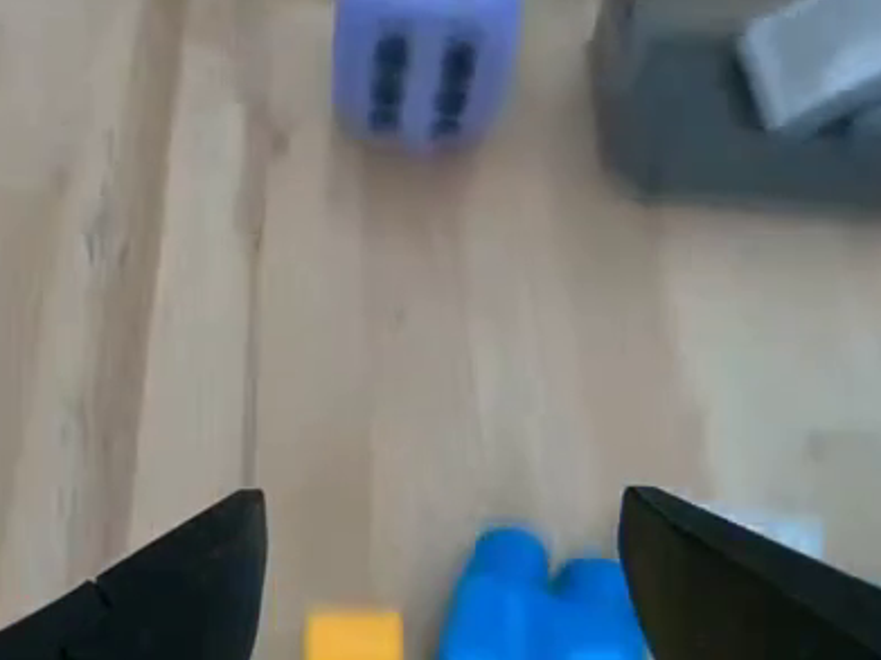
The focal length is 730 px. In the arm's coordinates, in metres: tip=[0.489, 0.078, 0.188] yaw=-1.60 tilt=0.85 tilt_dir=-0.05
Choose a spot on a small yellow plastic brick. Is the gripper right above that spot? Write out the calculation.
Small yellow plastic brick: at (354, 636)
Going straight down, the gripper lands at: (393, 656)
Offset right in the image ≈ -0.012 m
Offset up in the image ≈ 0.007 m
Image right, in the arm's axes = (cos(yaw), sin(yaw)) = (cos(-1.60), sin(-1.60)) = (-0.029, -1.000)
Image up, in the arm's axes = (-sin(yaw), cos(yaw)) = (1.000, -0.029)
Move = offset right · image right + offset up · image up = -0.012 · (-0.029, -1.000) + 0.007 · (1.000, -0.029) = (0.007, 0.012) m
Target = tip + move = (0.489, 0.078) + (0.007, 0.012) = (0.496, 0.090) m
Distance to move = √(0.007² + 0.012²) = 0.014 m
Lined up (within 0.02 m)? 0.014 < 0.02, so yes
